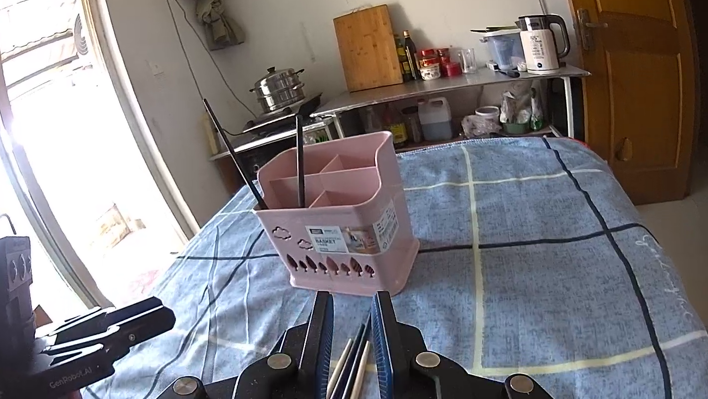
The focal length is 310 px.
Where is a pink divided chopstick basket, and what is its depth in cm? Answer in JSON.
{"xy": [352, 241], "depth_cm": 28.5}
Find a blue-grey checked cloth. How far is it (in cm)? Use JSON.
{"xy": [538, 271], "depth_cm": 25.8}
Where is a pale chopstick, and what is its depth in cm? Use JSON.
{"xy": [361, 370], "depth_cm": 23.8}
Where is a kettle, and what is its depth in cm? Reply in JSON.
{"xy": [538, 41], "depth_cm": 83.2}
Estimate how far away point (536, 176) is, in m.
0.40
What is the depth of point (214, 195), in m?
1.55
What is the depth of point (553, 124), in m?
1.23
